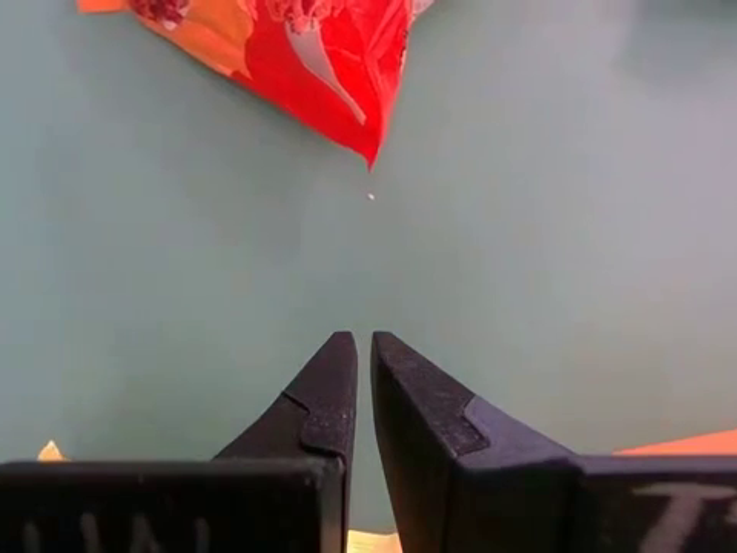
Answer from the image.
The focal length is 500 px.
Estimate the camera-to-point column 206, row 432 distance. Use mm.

173

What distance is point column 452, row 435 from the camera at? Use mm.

65

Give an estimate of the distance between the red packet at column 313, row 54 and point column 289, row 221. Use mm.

59

